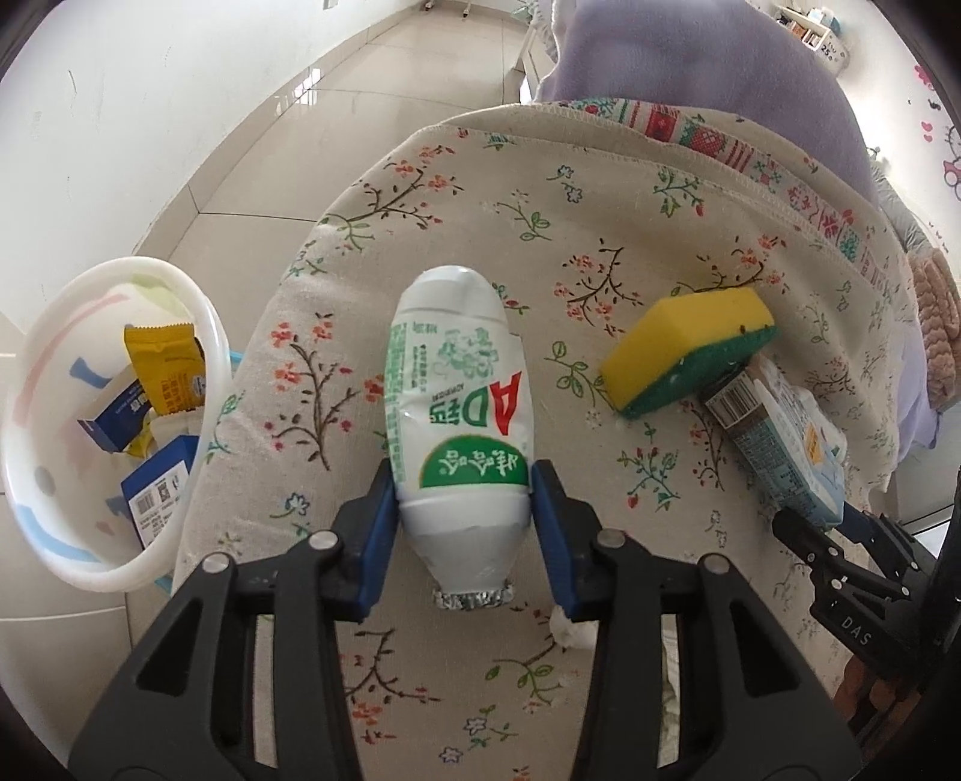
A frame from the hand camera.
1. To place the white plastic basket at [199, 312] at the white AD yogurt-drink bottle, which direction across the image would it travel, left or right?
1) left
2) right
2) right
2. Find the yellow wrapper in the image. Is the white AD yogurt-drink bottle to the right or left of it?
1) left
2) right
2) right
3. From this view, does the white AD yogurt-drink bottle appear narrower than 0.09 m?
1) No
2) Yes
2) Yes
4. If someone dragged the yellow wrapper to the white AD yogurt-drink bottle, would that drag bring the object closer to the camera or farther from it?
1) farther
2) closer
2) closer
